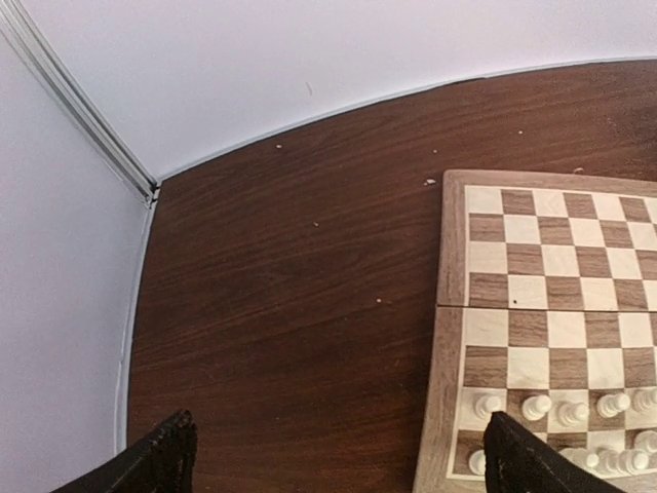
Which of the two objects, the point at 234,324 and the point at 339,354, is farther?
the point at 234,324

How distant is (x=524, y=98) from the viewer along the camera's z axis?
0.388 m

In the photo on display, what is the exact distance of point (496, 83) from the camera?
41.9 centimetres

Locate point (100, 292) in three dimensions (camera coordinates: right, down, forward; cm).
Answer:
(-29.6, 4.4, 35.9)

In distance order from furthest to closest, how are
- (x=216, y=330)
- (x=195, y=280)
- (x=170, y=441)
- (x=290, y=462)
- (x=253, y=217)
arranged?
(x=253, y=217)
(x=195, y=280)
(x=216, y=330)
(x=290, y=462)
(x=170, y=441)

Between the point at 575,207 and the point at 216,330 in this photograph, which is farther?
the point at 216,330

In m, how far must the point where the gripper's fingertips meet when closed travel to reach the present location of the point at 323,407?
0.172

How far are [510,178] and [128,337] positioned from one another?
43.9 centimetres

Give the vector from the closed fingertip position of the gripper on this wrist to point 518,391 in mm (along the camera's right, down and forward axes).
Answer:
(120, 37, 105)

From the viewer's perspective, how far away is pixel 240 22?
35.7cm

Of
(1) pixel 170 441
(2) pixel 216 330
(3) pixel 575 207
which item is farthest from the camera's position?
(2) pixel 216 330

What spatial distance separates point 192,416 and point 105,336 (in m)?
0.171

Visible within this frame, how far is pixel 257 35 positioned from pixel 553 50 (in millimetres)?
464

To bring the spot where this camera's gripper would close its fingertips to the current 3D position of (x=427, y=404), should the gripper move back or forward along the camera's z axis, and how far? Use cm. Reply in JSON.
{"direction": "forward", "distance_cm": 11.9}

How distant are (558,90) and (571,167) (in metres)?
0.165

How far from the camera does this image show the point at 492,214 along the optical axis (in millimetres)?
277

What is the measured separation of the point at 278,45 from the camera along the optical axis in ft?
1.288

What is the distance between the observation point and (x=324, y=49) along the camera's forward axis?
1.337 ft

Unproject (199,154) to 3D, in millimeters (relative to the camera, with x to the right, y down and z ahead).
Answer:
(-221, -163, 507)

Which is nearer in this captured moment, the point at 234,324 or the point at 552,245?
the point at 552,245

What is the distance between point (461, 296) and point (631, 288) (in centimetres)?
14.7

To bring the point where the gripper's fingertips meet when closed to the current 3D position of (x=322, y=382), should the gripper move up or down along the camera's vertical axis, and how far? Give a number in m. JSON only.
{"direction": "down", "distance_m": 0.048}

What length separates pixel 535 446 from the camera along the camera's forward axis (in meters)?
0.068

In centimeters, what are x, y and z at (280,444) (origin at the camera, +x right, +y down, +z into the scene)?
(-4.5, 14.8, 24.3)

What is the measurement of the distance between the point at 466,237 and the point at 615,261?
133 mm

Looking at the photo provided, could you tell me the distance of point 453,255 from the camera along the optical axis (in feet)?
0.872

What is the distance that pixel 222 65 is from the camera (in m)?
0.399
